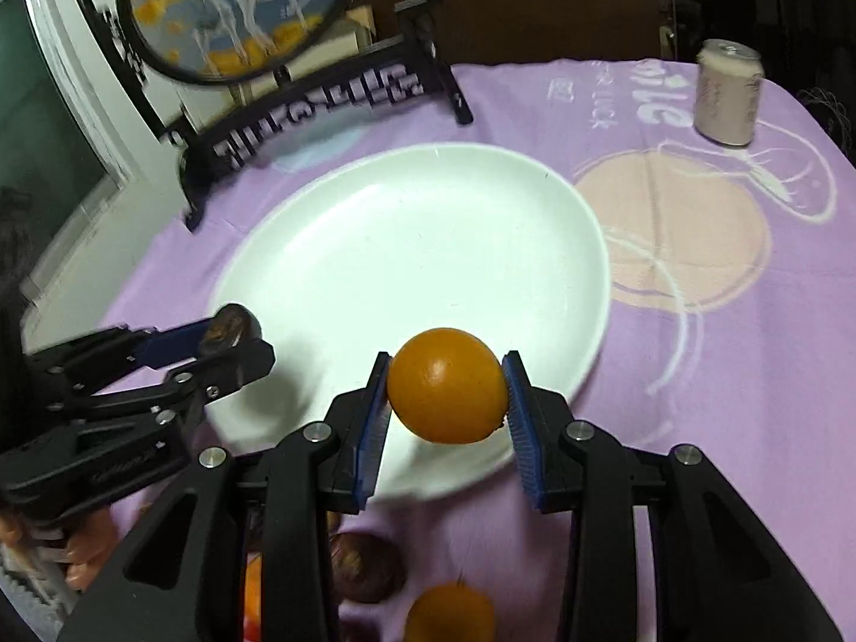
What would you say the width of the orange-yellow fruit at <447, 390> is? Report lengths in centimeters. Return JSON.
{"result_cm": 3.6}
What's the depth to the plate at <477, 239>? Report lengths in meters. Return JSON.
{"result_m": 0.240}
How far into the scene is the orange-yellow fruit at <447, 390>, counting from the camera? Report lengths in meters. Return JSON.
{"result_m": 0.099}
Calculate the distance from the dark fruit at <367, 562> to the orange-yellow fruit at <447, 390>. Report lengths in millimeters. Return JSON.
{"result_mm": 99}
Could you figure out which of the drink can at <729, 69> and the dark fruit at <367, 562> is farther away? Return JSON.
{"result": "drink can"}
